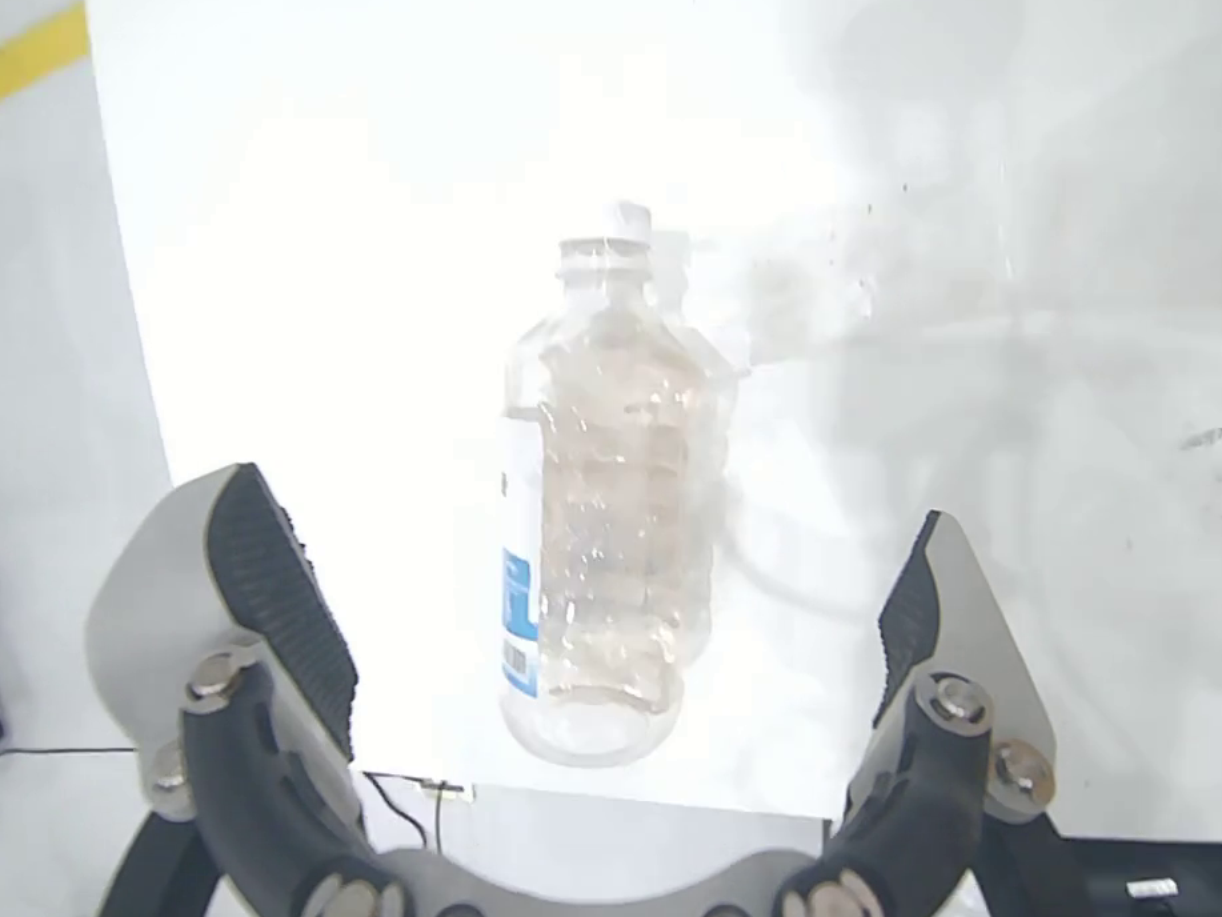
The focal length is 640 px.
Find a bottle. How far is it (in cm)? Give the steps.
Position in the image: (614, 415)
Edges: (600, 764), (623, 205)
Span in pixels = sqrt((623 - 600)**2 + (764 - 205)**2) = 559 px
True span ~ 19.5 cm
Distance from the camera = focal length * true span / span in pixels = 640 * 19.5 / 559 = 22.3 cm
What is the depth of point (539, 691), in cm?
20.9
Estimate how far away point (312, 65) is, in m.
0.252
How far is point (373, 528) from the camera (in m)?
0.287
